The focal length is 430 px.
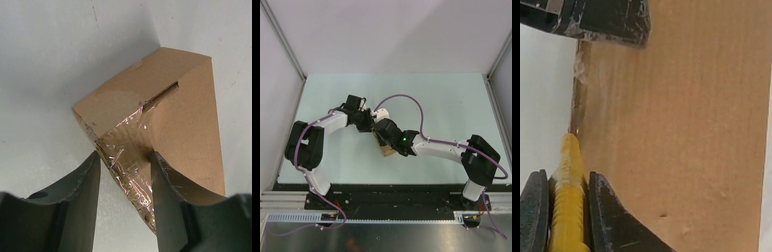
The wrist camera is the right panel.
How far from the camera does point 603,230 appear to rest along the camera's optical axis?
0.09m

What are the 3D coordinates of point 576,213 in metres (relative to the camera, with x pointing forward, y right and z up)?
(0.109, -0.018, -0.022)

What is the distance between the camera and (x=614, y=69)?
0.707ft

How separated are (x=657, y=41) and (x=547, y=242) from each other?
0.470ft

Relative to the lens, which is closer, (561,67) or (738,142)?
(738,142)

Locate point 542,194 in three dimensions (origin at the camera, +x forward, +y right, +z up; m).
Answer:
(0.116, -0.029, -0.019)

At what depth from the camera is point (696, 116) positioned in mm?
217

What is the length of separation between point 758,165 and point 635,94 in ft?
0.23

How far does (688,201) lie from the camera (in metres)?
0.21

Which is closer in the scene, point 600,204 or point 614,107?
point 600,204

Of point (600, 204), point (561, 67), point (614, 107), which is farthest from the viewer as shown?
point (561, 67)

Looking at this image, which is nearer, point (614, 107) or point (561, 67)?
point (614, 107)

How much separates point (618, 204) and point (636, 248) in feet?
0.09

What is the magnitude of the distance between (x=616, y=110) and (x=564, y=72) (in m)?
0.07

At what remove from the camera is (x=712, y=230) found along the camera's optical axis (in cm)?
21.1

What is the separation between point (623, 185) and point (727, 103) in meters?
0.07

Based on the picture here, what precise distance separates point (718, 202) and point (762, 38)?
8.3cm

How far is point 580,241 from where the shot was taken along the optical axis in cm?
9.7

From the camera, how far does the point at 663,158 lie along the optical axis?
0.701 feet

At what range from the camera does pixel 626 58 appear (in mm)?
217

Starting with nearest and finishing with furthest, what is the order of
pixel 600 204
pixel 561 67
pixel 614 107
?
1. pixel 600 204
2. pixel 614 107
3. pixel 561 67

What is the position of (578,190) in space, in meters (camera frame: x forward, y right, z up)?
(0.124, -0.020, -0.019)

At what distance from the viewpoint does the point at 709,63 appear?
0.722 ft
